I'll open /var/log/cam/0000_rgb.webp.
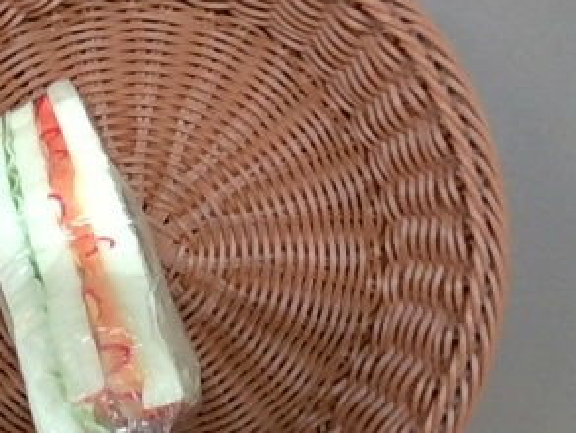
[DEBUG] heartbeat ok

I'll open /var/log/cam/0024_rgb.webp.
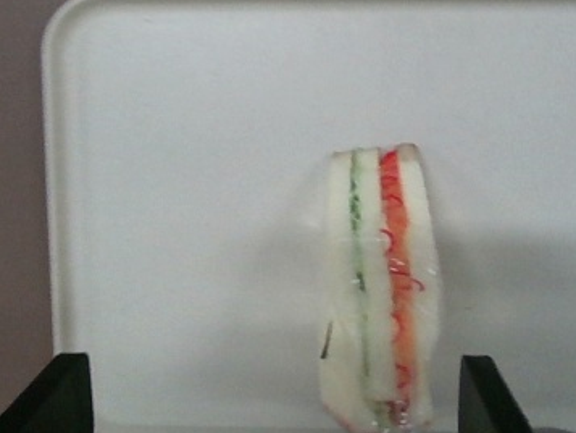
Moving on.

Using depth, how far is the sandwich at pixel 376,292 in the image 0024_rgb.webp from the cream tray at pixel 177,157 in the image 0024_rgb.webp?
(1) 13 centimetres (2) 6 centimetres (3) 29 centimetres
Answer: 1
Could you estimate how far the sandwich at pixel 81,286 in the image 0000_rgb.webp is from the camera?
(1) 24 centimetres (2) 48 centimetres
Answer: 1
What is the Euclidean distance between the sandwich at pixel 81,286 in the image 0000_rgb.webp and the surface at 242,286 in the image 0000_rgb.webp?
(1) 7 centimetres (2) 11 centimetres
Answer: 2
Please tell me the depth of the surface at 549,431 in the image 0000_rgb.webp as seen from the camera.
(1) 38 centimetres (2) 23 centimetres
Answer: 1
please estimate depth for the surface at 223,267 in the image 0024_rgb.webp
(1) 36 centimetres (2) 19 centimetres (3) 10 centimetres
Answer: 1
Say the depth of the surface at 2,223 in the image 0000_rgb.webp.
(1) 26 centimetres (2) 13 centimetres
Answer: 1
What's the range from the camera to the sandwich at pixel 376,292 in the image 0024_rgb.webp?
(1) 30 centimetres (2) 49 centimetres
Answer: 1
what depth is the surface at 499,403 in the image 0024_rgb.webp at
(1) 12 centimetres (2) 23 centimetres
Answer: 1
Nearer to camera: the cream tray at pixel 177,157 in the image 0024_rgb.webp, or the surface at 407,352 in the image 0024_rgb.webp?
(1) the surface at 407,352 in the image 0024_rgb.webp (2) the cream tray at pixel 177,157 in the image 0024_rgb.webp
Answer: 1
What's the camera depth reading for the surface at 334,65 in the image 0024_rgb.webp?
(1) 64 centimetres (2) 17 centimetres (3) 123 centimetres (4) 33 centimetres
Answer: 4
